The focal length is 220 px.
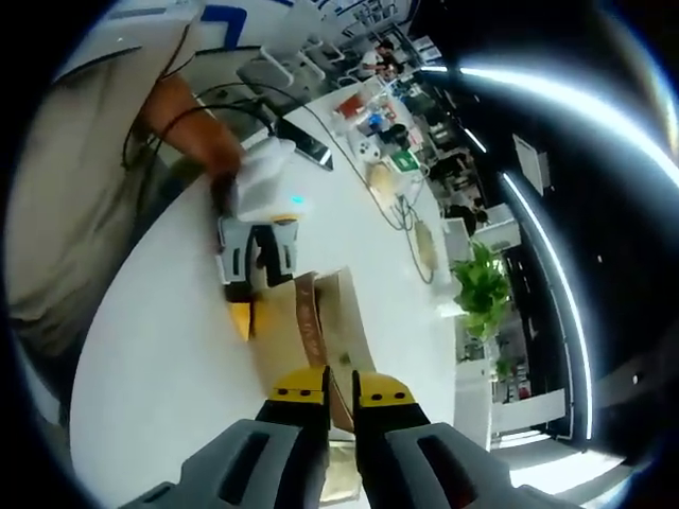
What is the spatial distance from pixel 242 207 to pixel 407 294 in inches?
22.63

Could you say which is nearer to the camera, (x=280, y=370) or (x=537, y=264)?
(x=280, y=370)

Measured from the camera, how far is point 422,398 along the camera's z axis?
0.57 m

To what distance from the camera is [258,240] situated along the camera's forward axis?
0.25m

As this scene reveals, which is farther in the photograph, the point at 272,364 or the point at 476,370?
the point at 476,370

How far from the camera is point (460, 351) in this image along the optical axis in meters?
3.23

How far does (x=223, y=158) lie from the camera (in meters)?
0.22

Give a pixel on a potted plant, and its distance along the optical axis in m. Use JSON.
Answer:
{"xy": [480, 288], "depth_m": 0.710}

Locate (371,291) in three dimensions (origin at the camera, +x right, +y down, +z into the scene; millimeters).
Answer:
(51, 65, 495)

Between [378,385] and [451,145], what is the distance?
643.4cm

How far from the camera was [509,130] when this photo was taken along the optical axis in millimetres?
3087

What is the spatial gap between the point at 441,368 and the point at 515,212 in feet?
17.59

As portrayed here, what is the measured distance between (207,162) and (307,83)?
2.70m

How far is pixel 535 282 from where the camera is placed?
4.16 m

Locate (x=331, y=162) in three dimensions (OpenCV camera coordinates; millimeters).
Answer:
(-40, -232, 493)

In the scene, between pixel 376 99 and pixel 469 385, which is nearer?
pixel 376 99

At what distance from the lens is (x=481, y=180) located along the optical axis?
15.601 ft

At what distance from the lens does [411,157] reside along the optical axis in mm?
659
